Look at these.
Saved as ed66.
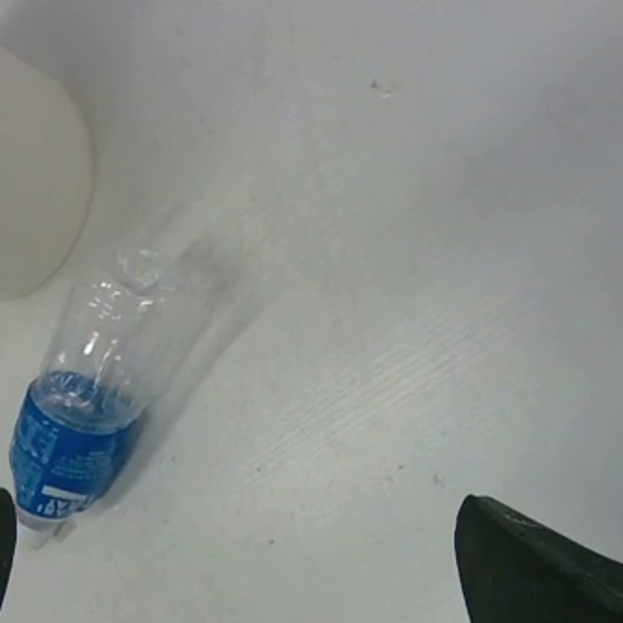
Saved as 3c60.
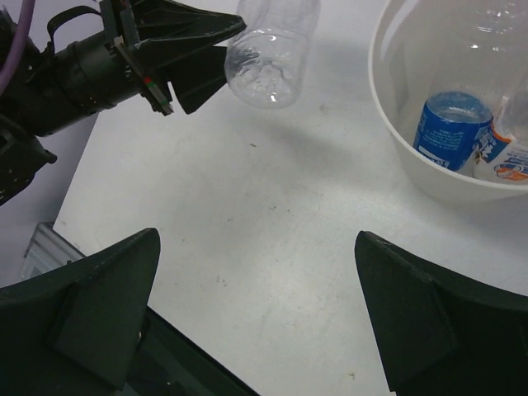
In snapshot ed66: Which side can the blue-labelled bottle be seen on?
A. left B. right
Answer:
A. left
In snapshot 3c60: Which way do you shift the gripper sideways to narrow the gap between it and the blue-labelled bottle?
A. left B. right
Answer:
B. right
